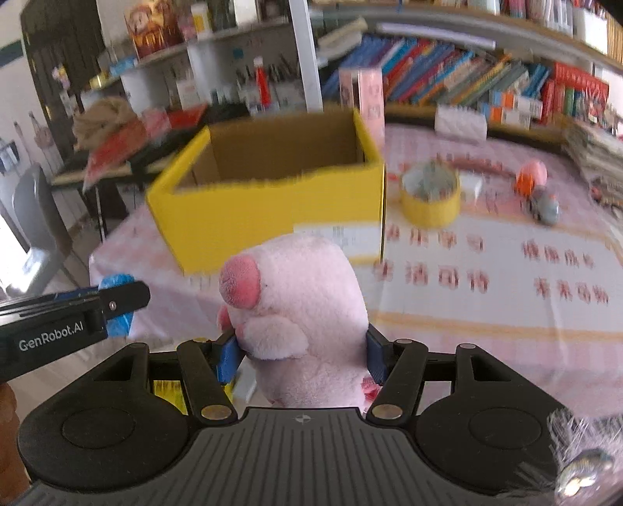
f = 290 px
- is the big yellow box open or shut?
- open
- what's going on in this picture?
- a black gripper is holding a pink stuffed toy in front of a table with a pink checkered cloth, a yellow box, a roll of tape and a shelf of books behind it.
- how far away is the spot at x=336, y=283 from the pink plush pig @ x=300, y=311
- Roughly 0.7 inches in a straight line.
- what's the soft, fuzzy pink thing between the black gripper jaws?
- a plush toy
